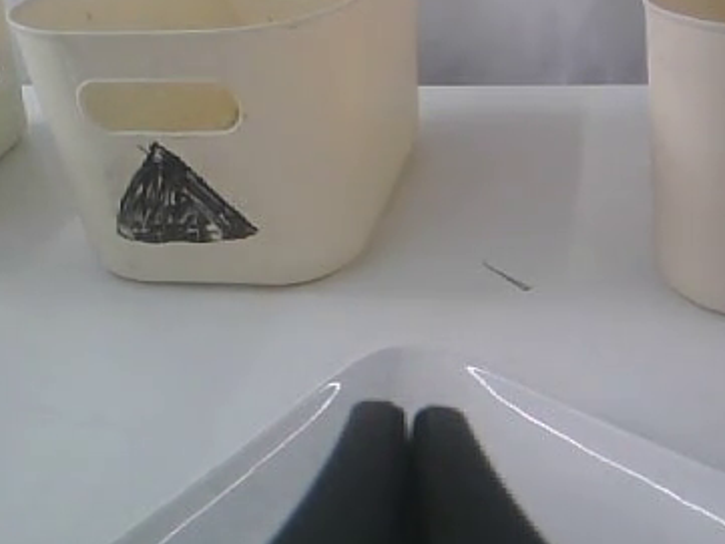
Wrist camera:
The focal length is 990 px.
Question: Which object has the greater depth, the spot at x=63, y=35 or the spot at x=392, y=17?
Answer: The spot at x=392, y=17.

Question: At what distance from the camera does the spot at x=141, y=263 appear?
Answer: 0.558 m.

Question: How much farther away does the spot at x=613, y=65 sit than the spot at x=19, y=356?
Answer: 0.244 m.

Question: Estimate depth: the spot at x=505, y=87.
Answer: 0.777 m.

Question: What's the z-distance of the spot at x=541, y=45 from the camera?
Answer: 0.782 m.

